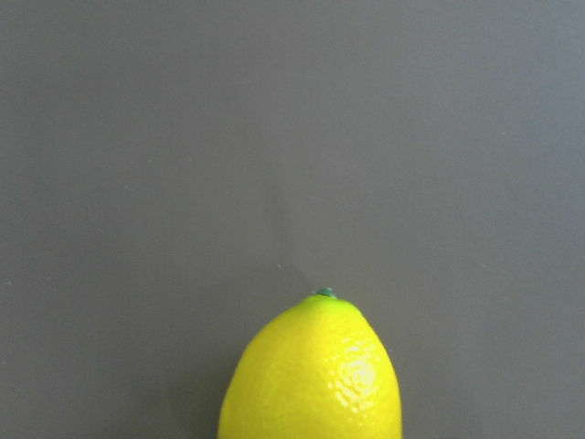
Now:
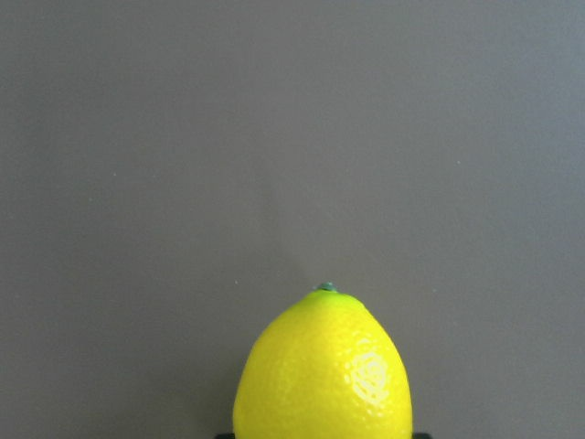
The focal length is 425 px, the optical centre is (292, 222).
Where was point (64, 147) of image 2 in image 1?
[93, 130]
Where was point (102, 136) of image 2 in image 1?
[132, 117]
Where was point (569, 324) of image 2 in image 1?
out of view
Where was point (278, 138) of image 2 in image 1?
[313, 110]
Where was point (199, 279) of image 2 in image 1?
[241, 259]
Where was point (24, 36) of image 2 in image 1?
[44, 16]
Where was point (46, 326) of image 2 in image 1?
[86, 314]
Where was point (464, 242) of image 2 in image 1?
[511, 209]
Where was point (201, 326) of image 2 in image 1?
[245, 307]
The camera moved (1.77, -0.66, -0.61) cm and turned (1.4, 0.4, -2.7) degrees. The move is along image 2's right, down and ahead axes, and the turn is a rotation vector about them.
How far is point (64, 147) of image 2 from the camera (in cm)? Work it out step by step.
Same point in image 1: (93, 130)
Lens distortion: small
Without the rotation = (93, 130) rotated by (-1.4, -0.4, 2.7) degrees = (95, 131)
Shift in x = 95 - 64 = 31 px
Pixels from centre = 95 - 292 = -197 px
Depth = (focal length × move right - pixels from centre × move ahead) / shift = (425 × 1.77 - (-197) × (-0.61)) / 31 = (752.25 - 120.17) / 31 = 632.08 / 31 = 20.4 cm
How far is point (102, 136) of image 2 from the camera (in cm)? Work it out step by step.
Same point in image 1: (132, 117)
Lens distortion: small
Without the rotation = (132, 117) rotated by (-1.4, -0.4, 2.7) degrees = (134, 120)
Shift in x = 134 - 102 = 32 px
Pixels from centre = 134 - 292 = -158 px
Depth = (focal length × move right - pixels from centre × move ahead) / shift = (425 × 1.77 - (-158) × (-0.61)) / 32 = (752.25 - 96.38) / 32 = 655.87 / 32 = 20.5 cm
